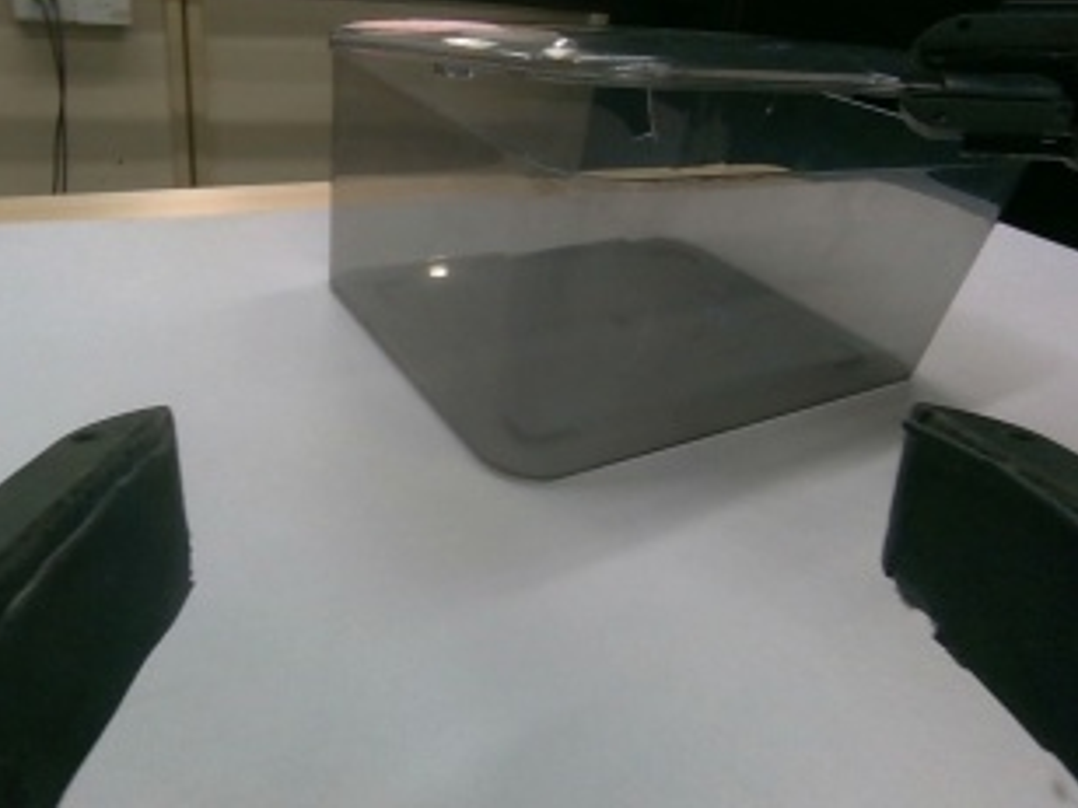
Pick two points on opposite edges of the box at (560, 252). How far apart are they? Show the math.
Real span ~ 25.0 cm
Edge pixels: (335, 242), (968, 271)
Apparent span = sqrt((968 - 335)**2 + (271 - 242)**2) = 634 px
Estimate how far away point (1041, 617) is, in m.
0.072
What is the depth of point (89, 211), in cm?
43.0
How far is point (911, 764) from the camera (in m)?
0.172
